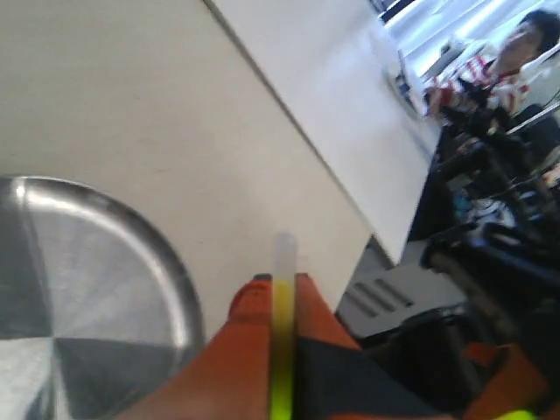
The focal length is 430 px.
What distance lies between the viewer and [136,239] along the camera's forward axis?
402 mm

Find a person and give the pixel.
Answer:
(516, 52)

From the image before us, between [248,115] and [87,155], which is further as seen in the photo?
[248,115]

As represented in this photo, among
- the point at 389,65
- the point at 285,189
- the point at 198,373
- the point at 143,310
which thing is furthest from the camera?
the point at 389,65

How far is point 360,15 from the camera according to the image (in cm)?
166.8

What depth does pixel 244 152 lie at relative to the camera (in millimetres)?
619

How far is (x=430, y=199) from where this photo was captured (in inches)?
50.64

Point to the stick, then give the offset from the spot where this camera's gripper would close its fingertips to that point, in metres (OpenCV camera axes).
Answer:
(282, 349), offset (-0.001, 0.007, -0.015)

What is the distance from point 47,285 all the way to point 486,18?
3332 millimetres

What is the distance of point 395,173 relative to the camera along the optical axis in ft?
3.457

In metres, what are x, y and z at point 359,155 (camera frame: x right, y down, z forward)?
(0.174, -0.076, 0.934)

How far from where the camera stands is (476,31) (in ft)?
9.894

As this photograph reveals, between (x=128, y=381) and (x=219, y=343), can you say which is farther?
(x=128, y=381)

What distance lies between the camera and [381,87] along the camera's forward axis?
138.3 centimetres

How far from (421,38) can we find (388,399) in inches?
135.55

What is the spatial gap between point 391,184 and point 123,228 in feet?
2.376

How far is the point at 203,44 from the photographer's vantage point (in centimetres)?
69.6

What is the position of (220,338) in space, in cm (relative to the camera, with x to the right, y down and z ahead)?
(-1.1, 2.8, 8.2)

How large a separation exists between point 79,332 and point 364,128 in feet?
2.810
